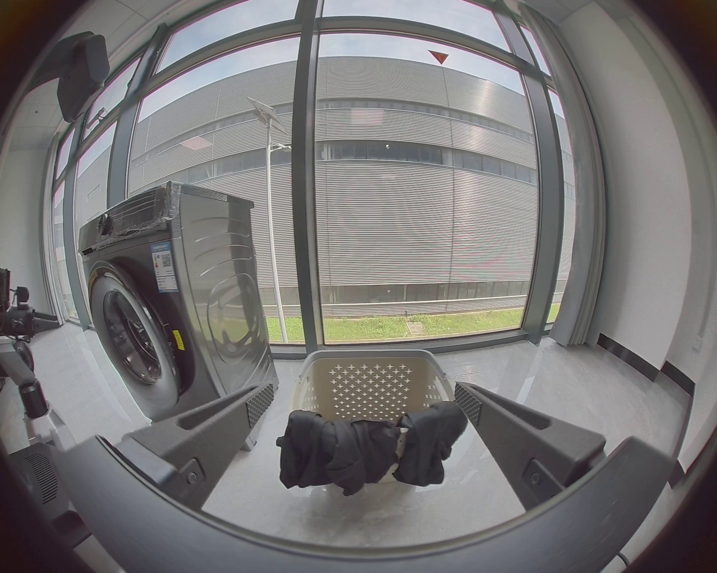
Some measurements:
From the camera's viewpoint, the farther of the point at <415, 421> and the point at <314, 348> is the point at <314, 348>.
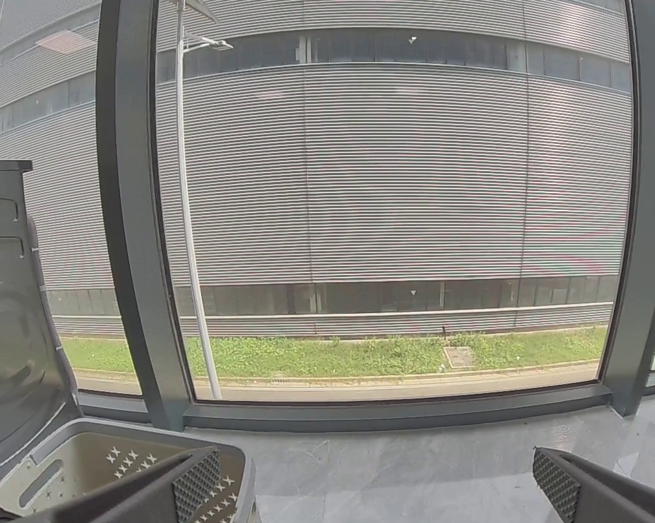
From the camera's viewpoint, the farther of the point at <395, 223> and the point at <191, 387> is the point at <191, 387>.
